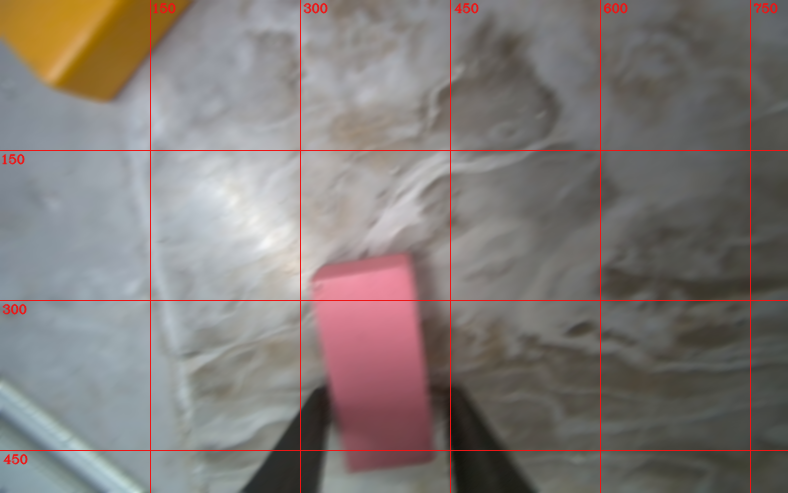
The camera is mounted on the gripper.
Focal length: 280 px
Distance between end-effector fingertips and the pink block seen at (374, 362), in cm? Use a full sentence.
The gap from the gripper tips to the pink block seen at (374, 362) is around 2.5 cm.
